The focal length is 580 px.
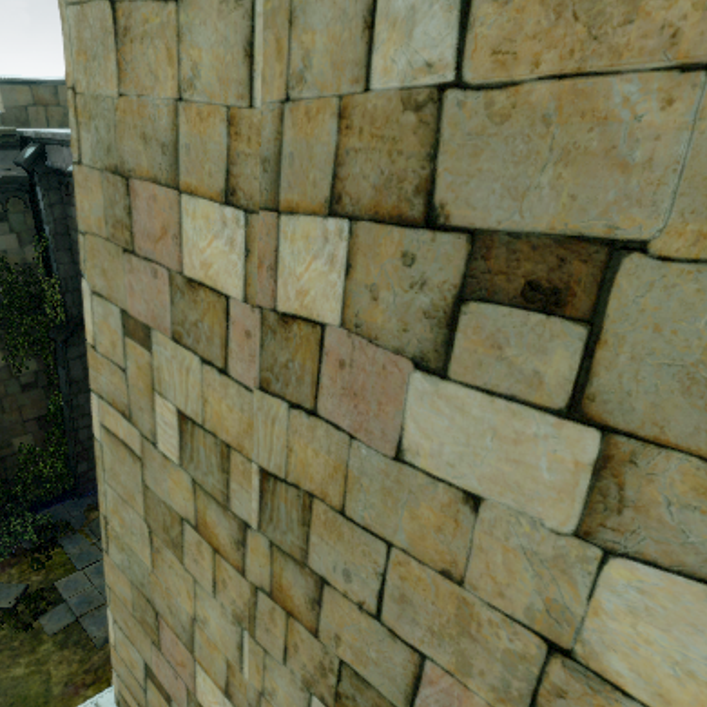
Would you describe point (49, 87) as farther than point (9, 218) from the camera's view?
Yes

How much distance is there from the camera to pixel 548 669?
1.69 metres

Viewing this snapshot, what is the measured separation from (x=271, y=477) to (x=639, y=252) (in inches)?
67.1

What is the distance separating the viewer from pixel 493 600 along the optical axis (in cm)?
179

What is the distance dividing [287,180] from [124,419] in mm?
2178

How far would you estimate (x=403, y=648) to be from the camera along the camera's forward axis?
2115 mm

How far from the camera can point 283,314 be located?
227 centimetres

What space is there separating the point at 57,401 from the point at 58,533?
395cm

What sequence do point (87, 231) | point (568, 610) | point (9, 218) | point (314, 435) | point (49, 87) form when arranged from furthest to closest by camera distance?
point (49, 87)
point (9, 218)
point (87, 231)
point (314, 435)
point (568, 610)

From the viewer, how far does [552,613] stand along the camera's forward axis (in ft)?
5.44

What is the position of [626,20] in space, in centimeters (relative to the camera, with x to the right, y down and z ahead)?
(54, -66, 135)

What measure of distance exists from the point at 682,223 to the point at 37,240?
17.0m

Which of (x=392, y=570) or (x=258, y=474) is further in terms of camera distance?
(x=258, y=474)

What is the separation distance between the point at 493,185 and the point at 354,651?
6.12ft

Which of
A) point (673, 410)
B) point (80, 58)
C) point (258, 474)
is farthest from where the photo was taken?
point (80, 58)

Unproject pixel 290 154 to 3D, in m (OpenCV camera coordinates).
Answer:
(-0.23, -0.67, 2.10)

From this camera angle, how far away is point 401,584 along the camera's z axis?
6.78 feet

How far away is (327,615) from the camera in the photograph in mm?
2419

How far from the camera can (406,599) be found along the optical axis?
2.06 m

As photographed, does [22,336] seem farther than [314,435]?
Yes

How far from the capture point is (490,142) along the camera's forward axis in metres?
1.59

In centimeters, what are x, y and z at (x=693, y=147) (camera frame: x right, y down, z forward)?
(66, -39, 129)

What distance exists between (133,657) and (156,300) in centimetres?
329
